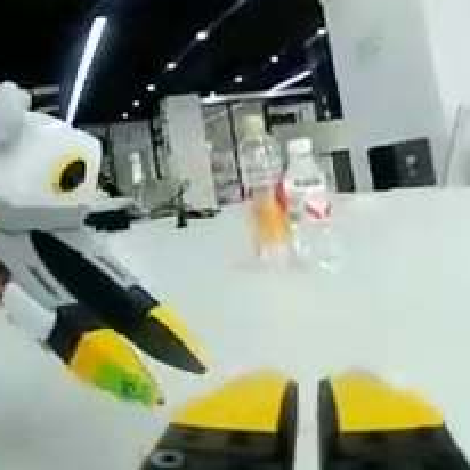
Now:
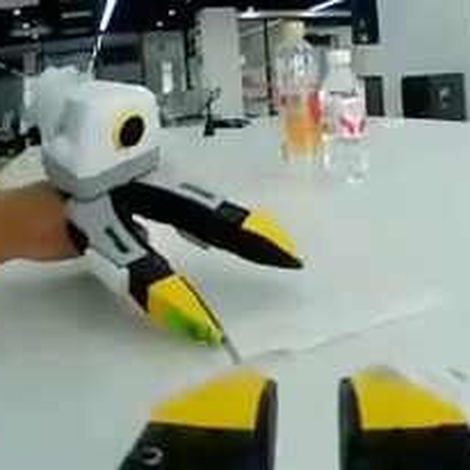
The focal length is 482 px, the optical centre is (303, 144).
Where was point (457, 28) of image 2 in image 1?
[417, 93]
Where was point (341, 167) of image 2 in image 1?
[312, 253]
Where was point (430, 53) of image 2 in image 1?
[393, 121]
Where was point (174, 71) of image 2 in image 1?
[143, 161]
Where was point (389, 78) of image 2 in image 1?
[355, 151]
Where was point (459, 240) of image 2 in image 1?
[431, 314]
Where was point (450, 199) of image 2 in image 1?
[421, 273]
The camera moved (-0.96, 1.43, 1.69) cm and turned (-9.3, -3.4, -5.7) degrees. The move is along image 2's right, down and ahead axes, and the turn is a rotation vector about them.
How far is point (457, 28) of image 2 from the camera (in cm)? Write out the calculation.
In image 1: (417, 93)
Lens distortion: too large to triangulate
Estimated depth ≈ 295.4 cm
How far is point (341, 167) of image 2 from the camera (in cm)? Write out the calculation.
In image 1: (312, 253)
Lens distortion: small
With the camera's turn undone = (312, 253) rotated by (9.3, 3.4, 5.7) degrees = (333, 175)
Parallax in x = 333 - 341 = -8 px, too small to triangulate
Estimated depth ≈ 65.1 cm
